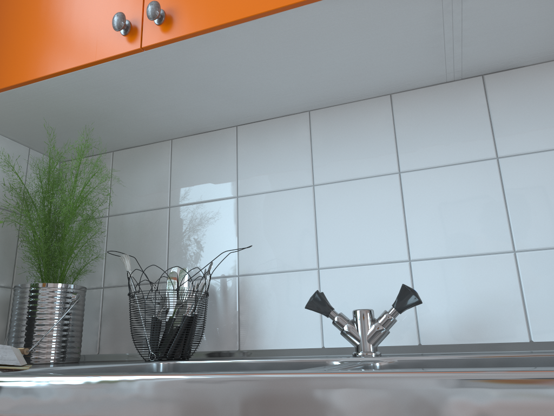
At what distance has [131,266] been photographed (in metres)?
1.19

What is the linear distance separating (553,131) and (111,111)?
93cm

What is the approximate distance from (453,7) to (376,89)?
266 millimetres

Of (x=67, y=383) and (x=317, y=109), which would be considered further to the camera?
(x=317, y=109)

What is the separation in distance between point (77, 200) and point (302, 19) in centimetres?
60

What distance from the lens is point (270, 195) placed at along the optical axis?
3.62ft

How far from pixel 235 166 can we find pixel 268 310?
1.16 feet

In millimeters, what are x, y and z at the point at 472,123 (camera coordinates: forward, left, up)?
(976, -426, 160)

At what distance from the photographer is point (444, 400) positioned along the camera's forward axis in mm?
274

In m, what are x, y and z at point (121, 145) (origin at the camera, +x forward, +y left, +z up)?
(1.29, 0.38, 0.15)

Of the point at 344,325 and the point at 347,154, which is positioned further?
the point at 347,154

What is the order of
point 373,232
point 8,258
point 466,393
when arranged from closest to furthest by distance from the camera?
point 466,393 < point 373,232 < point 8,258

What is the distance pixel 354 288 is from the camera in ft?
3.20

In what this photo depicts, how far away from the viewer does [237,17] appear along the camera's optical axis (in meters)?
0.81

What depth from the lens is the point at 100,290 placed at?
121 centimetres

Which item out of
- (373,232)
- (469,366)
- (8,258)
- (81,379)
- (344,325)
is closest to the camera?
(81,379)

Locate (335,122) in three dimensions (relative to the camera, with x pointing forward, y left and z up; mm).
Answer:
(1091, -165, 183)

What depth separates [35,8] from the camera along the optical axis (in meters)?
1.03

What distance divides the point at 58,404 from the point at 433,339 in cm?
72

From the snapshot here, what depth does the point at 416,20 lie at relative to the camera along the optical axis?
0.83m

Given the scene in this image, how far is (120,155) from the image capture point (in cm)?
130

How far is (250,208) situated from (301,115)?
25 centimetres

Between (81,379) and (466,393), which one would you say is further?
(81,379)
